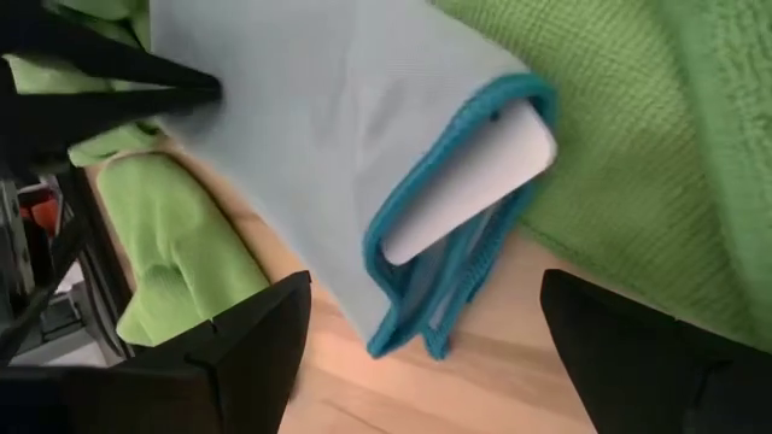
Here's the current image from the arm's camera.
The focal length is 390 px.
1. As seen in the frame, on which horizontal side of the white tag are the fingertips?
left
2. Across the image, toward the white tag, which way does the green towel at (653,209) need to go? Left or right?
left
